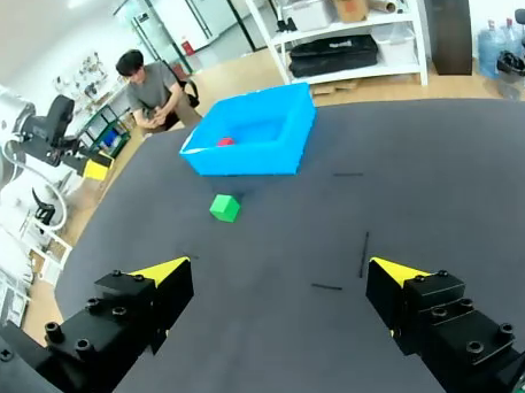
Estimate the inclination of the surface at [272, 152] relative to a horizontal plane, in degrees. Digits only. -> 87
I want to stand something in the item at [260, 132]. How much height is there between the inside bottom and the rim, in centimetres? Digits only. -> 7.1
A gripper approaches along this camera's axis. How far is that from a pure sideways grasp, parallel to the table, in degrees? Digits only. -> 44
